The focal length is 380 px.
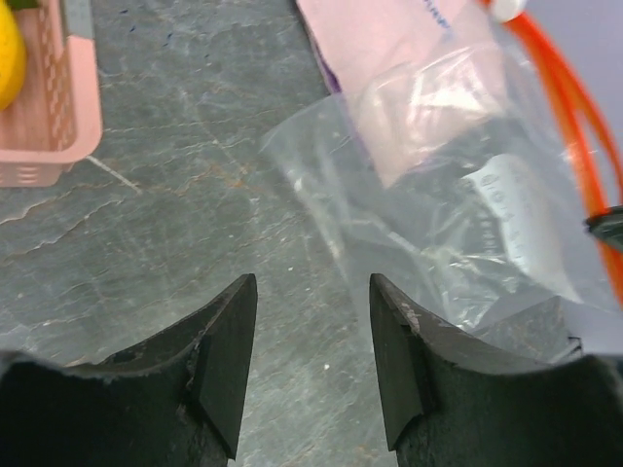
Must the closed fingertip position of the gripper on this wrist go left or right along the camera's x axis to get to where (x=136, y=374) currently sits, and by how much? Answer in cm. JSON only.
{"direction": "left", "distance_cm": 2.5}

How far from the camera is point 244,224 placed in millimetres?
318

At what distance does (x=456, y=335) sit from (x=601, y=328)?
30.85 inches

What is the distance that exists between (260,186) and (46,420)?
0.991 ft

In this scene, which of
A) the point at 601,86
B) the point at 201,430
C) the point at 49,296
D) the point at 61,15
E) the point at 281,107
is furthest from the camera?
the point at 601,86

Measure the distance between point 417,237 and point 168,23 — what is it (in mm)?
328

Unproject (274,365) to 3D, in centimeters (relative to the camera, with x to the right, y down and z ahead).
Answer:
(-3.5, 11.0, 31.5)

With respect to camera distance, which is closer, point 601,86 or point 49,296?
point 49,296

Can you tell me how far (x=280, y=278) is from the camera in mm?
332

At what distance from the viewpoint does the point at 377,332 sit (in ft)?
0.42

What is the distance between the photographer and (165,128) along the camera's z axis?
0.29 m

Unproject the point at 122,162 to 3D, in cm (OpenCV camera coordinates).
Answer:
(-13.8, -4.9, 26.6)

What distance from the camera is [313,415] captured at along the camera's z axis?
13.03 inches

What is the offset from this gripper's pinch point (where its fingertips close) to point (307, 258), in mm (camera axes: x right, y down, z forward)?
(-7, 4, 203)

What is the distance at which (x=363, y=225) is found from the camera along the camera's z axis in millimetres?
404

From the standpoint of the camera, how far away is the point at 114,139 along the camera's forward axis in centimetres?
26.5

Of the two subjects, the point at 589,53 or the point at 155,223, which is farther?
the point at 589,53

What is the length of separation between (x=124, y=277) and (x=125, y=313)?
2.4cm

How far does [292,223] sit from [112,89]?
174 millimetres

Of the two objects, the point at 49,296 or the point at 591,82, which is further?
the point at 591,82

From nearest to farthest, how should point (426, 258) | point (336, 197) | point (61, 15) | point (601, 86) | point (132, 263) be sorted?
point (61, 15), point (132, 263), point (336, 197), point (426, 258), point (601, 86)

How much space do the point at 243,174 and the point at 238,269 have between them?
0.267 ft

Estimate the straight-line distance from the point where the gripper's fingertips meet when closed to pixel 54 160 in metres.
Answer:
0.13

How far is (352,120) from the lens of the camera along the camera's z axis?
16.42 inches

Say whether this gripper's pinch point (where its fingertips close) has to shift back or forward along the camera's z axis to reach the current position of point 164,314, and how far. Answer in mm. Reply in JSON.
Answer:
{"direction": "forward", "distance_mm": 119}

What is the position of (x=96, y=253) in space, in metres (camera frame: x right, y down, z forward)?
(-0.145, 0.013, 0.248)

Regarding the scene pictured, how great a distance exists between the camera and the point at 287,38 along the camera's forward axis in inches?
14.92
